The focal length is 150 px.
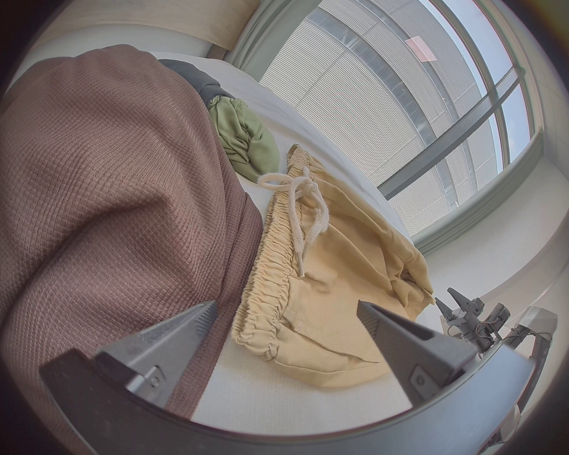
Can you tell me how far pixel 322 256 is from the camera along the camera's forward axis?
0.166 meters

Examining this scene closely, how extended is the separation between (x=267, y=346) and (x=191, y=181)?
0.111 m

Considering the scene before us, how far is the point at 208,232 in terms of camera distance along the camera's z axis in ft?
0.280

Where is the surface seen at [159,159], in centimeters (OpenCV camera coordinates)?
(-6.8, -3.7, 6.5)

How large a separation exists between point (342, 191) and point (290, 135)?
0.250 m

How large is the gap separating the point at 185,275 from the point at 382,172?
156.4 centimetres

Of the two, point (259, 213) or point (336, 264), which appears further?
point (336, 264)

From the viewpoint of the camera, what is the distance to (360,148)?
1.094m

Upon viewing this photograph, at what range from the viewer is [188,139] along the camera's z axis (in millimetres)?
90

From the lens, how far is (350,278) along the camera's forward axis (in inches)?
7.21

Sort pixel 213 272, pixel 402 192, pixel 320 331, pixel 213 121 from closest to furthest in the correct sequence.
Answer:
1. pixel 213 272
2. pixel 320 331
3. pixel 213 121
4. pixel 402 192

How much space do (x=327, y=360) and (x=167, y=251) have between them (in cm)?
13.9

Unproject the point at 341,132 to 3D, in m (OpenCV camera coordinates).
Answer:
(0.433, -0.723, 1.026)

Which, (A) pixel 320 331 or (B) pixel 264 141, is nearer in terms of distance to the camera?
(A) pixel 320 331

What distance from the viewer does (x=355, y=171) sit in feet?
2.470

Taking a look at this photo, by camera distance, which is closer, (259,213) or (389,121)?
(259,213)

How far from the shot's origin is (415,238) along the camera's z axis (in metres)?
1.414

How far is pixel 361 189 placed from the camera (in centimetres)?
57.4

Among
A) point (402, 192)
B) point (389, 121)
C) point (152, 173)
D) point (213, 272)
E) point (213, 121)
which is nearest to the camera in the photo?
point (152, 173)

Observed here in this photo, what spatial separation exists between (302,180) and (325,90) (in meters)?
1.152

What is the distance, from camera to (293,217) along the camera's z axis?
0.136 metres

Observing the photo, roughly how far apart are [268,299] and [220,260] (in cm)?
3.9

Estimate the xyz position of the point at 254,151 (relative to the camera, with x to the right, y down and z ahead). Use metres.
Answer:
(-0.034, -0.086, 0.164)
